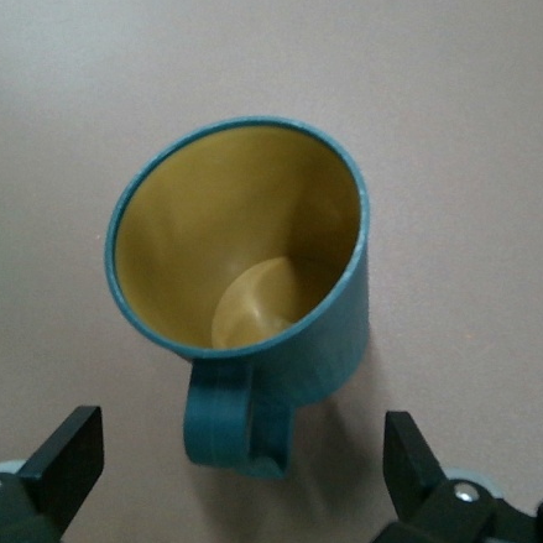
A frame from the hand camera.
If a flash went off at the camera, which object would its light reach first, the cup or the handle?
the handle
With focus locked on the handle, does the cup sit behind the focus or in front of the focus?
behind the focus
